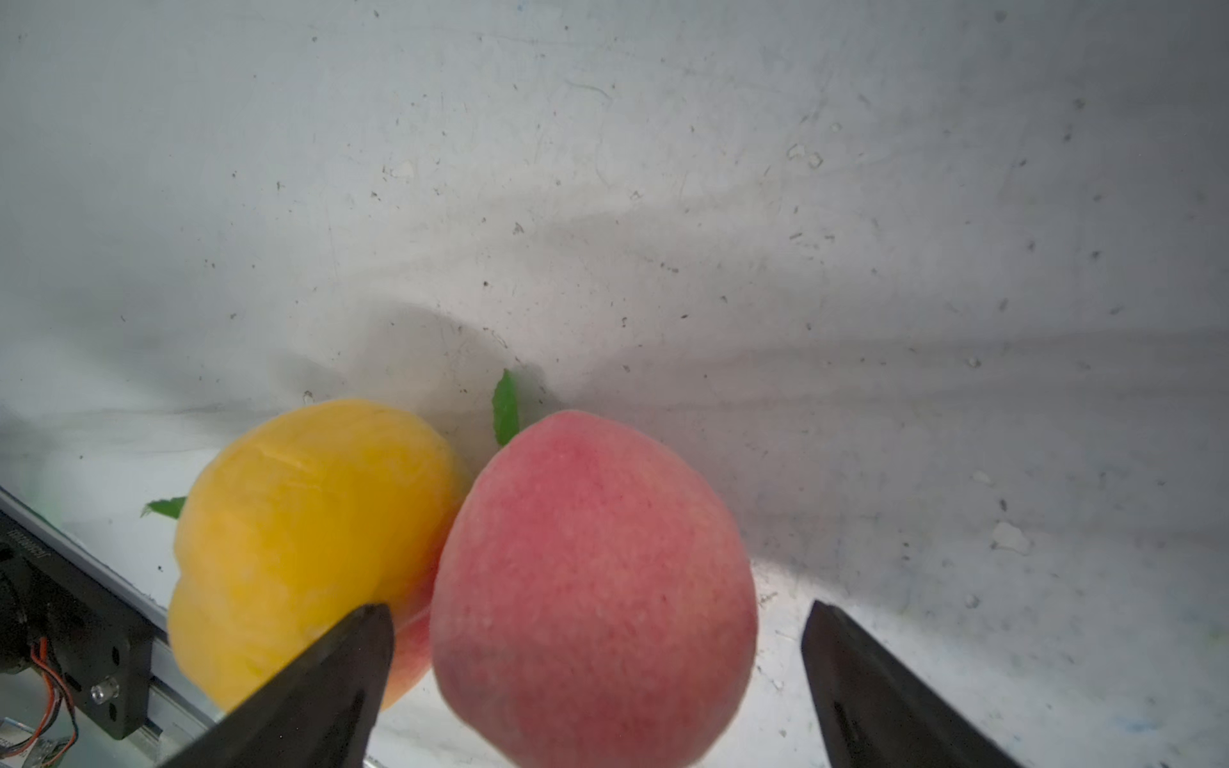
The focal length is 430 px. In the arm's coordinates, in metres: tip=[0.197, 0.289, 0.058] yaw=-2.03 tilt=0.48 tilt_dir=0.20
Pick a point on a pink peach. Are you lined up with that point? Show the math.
Pink peach: pixel (593, 571)
Going straight down, the gripper lands at: (604, 629)
Gap right in the picture ≈ 0.003 m
Gap up in the picture ≈ 0.021 m
Picture right, in the arm's axes = (cos(yaw), sin(yaw)) = (cos(-2.03), sin(-2.03)) = (-0.443, -0.896)
Picture up, in the arm's axes = (-sin(yaw), cos(yaw)) = (0.896, -0.443)
Move = gap right × picture right + gap up × picture up = 0.003 × (-0.443, -0.896) + 0.021 × (0.896, -0.443) = (0.017, -0.012) m
Target = tip + move = (0.197, 0.289) + (0.017, -0.012) = (0.214, 0.277) m
Length of the move = √(0.017² + (-0.012)²) = 0.021 m
Lined up (within 0.02 m)? 0.021 ≥ 0.02, so no
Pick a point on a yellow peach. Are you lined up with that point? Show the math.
Yellow peach: pixel (299, 532)
Going straight down, the gripper lands at: (604, 629)
Gap right in the picture ≈ -0.063 m
Gap up in the picture ≈ 0.020 m
Picture right, in the arm's axes = (cos(yaw), sin(yaw)) = (cos(-2.03), sin(-2.03)) = (-0.443, -0.896)
Picture up, in the arm's axes = (-sin(yaw), cos(yaw)) = (0.896, -0.443)
Move = gap right × picture right + gap up × picture up = -0.063 × (-0.443, -0.896) + 0.020 × (0.896, -0.443) = (0.046, 0.048) m
Target = tip + move = (0.197, 0.289) + (0.046, 0.048) = (0.243, 0.337) m
Length of the move = √(0.046² + 0.048²) = 0.066 m
Lined up (within 0.02 m)? 0.066 ≥ 0.02, so no
